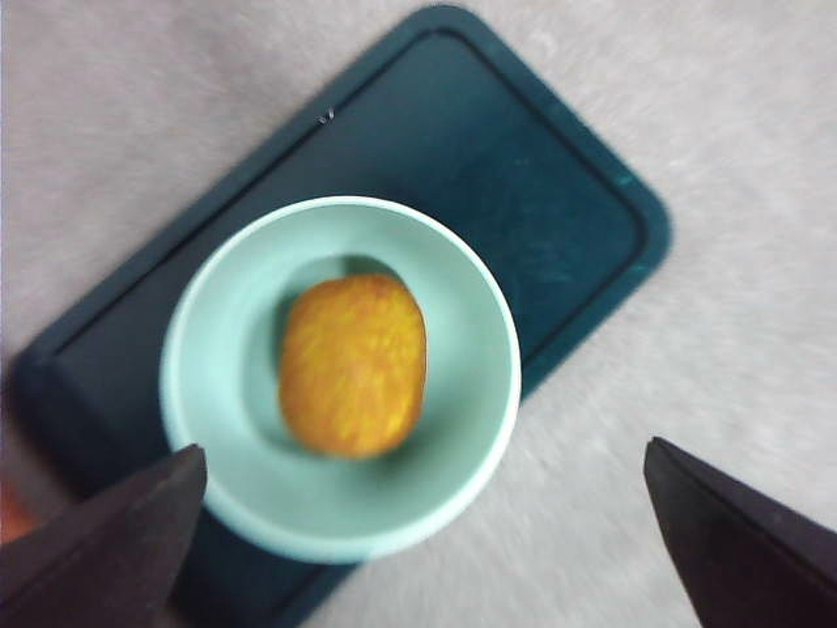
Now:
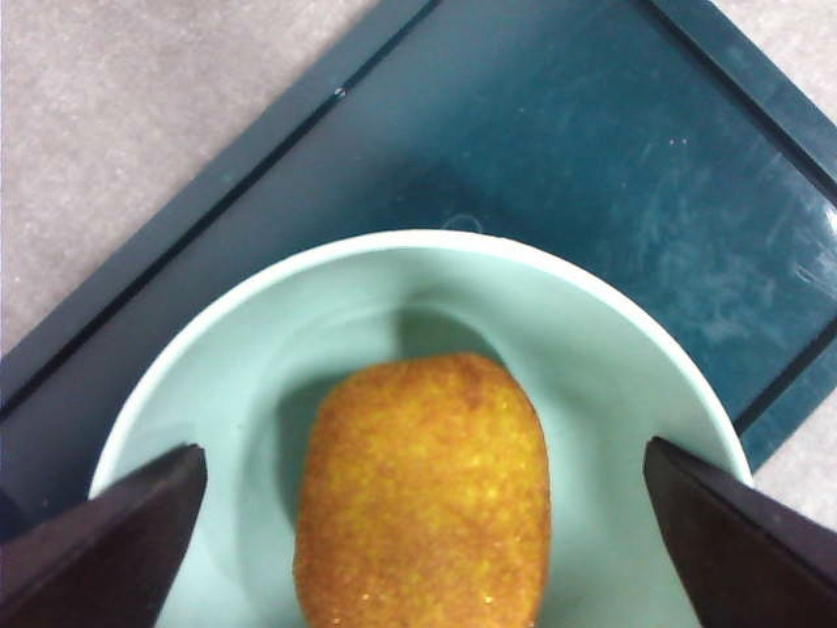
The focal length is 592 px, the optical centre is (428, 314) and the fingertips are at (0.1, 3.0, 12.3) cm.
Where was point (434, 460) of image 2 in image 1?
[354, 323]
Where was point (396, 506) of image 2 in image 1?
[332, 346]
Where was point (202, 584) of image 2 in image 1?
[223, 401]
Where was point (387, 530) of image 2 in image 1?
[327, 359]
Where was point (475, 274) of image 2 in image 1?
[391, 230]
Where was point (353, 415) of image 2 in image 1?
[312, 301]
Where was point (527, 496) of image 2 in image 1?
[407, 346]
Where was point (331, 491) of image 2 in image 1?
[297, 341]
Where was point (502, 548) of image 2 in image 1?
[391, 371]
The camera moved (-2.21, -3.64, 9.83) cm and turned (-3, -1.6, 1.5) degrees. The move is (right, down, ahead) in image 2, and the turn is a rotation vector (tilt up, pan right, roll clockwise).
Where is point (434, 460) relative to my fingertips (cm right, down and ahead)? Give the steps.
In image 1: (354, 323)
Lens distortion: small
Without the rotation = (354, 323) rotated by (3, 1.6, -1.5) degrees = (371, 294)
Parallax in y = 294 - 460 = -166 px
Pixels from centre = 294 - 314 = -20 px
Depth = (focal length * move down - pixels from centre * move ahead) / parallax = (592 * (-3.64) - (-20) * 9.83) / (-166) = (-2154.88 - (-196.6)) / (-166) = -1958.28 / (-166) = 11.8 cm
Right of the camera = (x - centre x) * depth / focal length = (434 - 428) * 11.8 / 592 = 0.1 cm
Down from the camera = (y - centre y) * depth / focal length = (460 - 314) * 11.8 / 592 = 2.9 cm
Offset = (right, down, depth) - fingertips = (0.1, 2.9, 11.8) - (0.1, 3.0, 12.3) = (0.0, -0.1, -0.5) cm
Between the fingers? yes
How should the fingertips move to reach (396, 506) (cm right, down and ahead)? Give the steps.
In image 1: (332, 346)
Lens distortion: small
Without the rotation = (332, 346) rotated by (3, 1.6, -1.5) degrees = (349, 317)
Parallax in y = 317 - 506 = -189 px
Pixels from centre = 317 - 314 = 3 px
Depth = (focal length * move down - pixels from centre * move ahead) / parallax = (592 * (-3.64) - 3 * 9.83) / (-189) = (-2154.88 - 29.49) / (-189) = -2184.37 / (-189) = 11.6 cm
Right of the camera = (x - centre x) * depth / focal length = (396 - 428) * 11.6 / 592 = -0.6 cm
Down from the camera = (y - centre y) * depth / focal length = (506 - 314) * 11.6 / 592 = 3.8 cm
Offset = (right, down, depth) - fingertips = (-0.6, 3.8, 11.6) - (0.1, 3.0, 12.3) = (-0.7, 0.8, -0.7) cm
Between the fingers? yes
